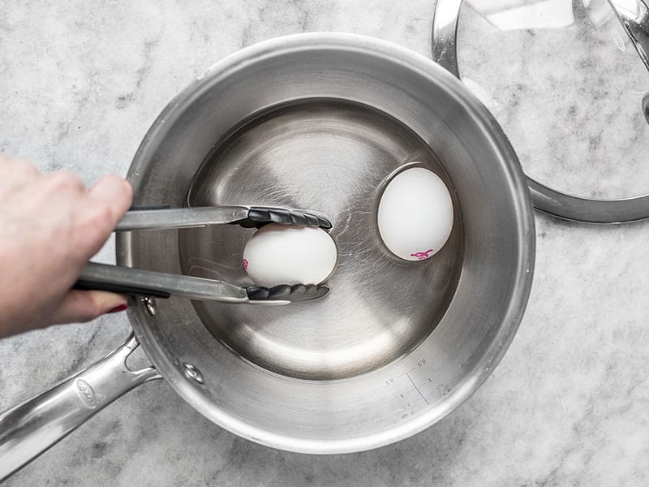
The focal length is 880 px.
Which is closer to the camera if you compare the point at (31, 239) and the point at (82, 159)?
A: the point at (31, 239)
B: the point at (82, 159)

A

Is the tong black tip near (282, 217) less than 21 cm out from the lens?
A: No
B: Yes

A

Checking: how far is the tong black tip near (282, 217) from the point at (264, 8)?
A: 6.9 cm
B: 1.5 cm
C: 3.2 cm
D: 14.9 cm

D

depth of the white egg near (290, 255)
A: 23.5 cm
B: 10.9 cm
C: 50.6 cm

C

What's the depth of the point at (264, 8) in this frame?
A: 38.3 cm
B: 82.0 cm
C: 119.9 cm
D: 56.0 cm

D

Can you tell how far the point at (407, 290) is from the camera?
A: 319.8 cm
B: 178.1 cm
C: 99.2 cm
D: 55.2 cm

D

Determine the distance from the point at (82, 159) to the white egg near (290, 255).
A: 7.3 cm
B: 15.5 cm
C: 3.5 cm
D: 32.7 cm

B

